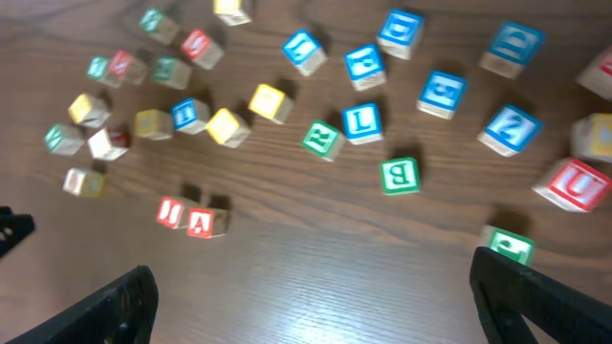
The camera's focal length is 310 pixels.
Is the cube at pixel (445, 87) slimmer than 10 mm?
No.
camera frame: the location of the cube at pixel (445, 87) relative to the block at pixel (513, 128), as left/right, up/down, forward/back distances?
46 mm left, 39 mm up and 21 mm forward.
